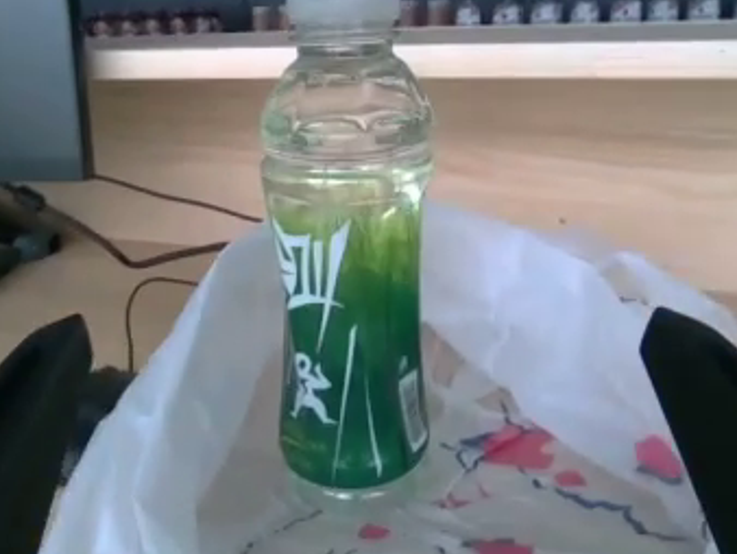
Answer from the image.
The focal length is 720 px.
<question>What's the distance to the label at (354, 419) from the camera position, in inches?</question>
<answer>Looks like 12.0 in.</answer>
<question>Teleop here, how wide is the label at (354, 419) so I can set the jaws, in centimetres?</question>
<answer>My estimate is 5.6 cm.</answer>
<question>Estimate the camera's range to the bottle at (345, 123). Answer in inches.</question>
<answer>I'd say 9.7 in.</answer>
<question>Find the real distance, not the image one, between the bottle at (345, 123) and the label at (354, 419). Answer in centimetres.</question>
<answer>Straight line: 12.1 cm.</answer>
